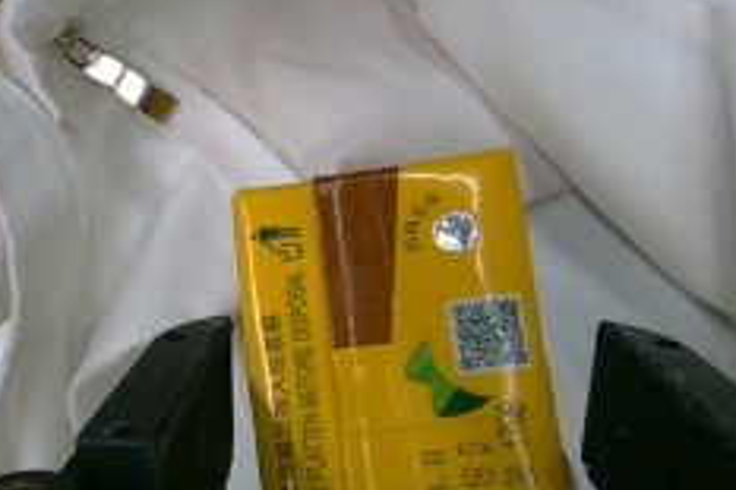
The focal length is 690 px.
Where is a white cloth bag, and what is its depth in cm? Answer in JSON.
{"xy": [687, 128], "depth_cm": 17.7}
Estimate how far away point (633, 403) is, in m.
0.088
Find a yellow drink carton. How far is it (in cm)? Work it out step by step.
Pixel: (409, 412)
Edges: (256, 429), (550, 387)
Apparent span = √((550 - 256)² + (429 - 387)²) = 297 px
True span ≈ 3.8 cm
Depth = focal length × true span / apparent span = 690 × 3.8 / 297 = 8.8 cm
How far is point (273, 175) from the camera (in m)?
0.178
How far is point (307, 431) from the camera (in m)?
0.088
